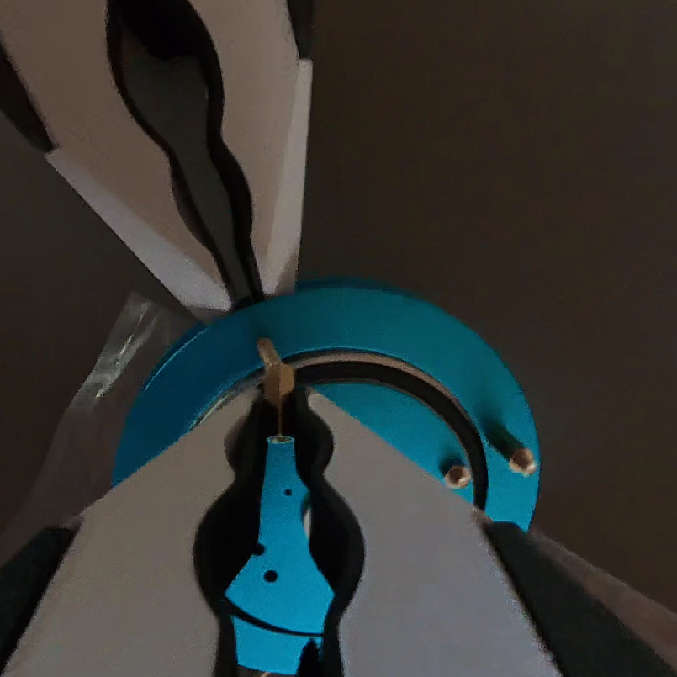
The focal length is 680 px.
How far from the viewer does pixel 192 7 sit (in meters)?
0.16

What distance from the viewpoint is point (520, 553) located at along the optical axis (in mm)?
88

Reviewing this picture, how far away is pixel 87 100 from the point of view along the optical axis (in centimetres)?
15.3

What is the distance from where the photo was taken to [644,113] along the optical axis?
244mm

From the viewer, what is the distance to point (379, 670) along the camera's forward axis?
0.07 metres

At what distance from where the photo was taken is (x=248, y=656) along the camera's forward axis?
19.3 centimetres

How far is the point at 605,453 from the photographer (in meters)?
0.22

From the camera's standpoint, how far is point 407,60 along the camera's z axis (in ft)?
0.83

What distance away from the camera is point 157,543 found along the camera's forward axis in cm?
8.6
